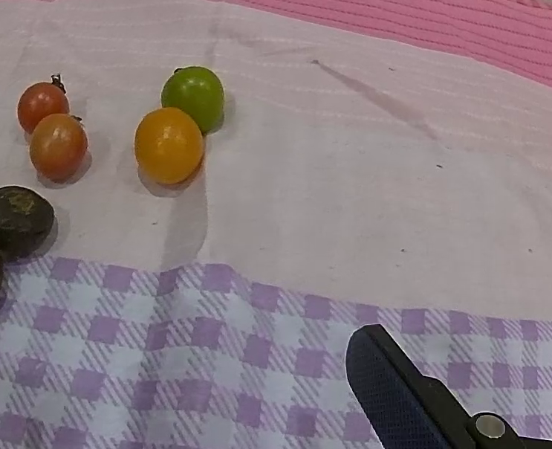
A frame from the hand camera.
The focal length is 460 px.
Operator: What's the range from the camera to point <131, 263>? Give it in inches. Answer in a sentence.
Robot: Point <131, 263> lies at roughly 8.1 inches from the camera.
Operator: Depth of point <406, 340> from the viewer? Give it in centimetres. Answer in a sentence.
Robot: The z-distance from the camera to point <406, 340> is 21.0 centimetres.
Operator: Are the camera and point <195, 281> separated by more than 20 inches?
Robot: No.
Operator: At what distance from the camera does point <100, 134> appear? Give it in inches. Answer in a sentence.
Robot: Point <100, 134> appears at a camera distance of 9.8 inches.
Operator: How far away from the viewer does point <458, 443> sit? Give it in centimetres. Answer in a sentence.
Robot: Point <458, 443> has a depth from the camera of 7.2 centimetres.
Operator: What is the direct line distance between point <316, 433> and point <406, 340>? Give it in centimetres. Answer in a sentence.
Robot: The Euclidean distance from point <316, 433> to point <406, 340> measures 6.2 centimetres.
